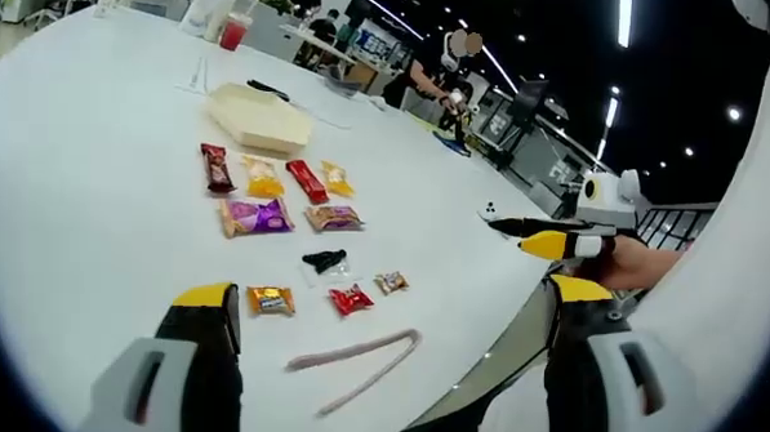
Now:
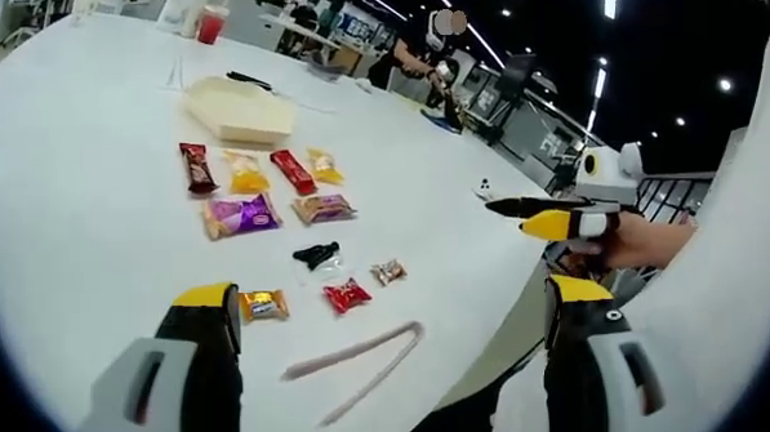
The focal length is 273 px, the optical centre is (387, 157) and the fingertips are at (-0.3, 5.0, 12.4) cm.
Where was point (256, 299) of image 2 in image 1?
[265, 294]
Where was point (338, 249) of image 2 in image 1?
[345, 257]
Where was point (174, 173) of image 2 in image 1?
[193, 172]
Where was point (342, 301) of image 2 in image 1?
[346, 304]
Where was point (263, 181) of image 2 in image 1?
[279, 187]
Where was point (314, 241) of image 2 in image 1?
[323, 247]
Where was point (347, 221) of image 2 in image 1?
[355, 231]
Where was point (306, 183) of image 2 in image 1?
[318, 193]
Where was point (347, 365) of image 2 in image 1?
[346, 363]
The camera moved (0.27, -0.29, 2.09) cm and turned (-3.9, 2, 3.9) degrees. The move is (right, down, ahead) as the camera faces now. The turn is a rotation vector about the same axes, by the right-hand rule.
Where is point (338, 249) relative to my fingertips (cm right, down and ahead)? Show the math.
Match in image 1: (345, 257)
Lens distortion: too large to triangulate
Estimated depth ≈ 28.4 cm
Right of the camera ≈ -5.4 cm
Down from the camera ≈ 10.1 cm
Offset = (right, down, depth) − fingertips = (-5.4, 10.1, 28.4) − (-0.3, 5.0, 12.4) = (-5.1, 5.1, 16.0) cm
Would the fingertips close on that exact spot? no
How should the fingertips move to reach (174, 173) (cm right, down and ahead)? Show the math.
Match in image 1: (193, 172)
Lens distortion: too large to triangulate
Estimated depth ≈ 23.9 cm
Right of the camera ≈ -24.1 cm
Down from the camera ≈ 1.8 cm
Offset = (right, down, depth) − fingertips = (-24.1, 1.8, 23.9) − (-0.3, 5.0, 12.4) = (-23.8, -3.2, 11.5) cm
Would the fingertips close on that exact spot? no
